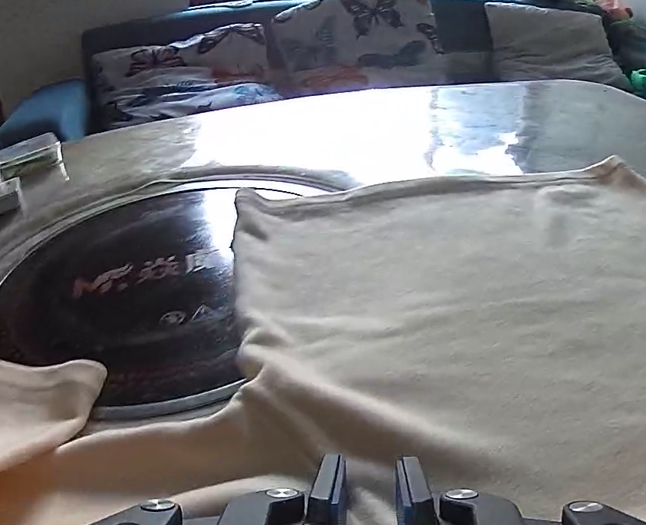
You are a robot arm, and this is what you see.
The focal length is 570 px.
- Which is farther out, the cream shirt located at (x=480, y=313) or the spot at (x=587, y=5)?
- the spot at (x=587, y=5)
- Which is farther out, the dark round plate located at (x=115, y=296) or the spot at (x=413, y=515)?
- the dark round plate located at (x=115, y=296)
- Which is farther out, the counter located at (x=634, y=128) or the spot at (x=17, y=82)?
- the spot at (x=17, y=82)
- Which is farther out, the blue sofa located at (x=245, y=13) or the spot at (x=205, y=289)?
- the blue sofa located at (x=245, y=13)
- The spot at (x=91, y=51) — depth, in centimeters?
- 183.5 cm
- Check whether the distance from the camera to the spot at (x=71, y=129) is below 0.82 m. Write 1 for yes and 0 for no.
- 0
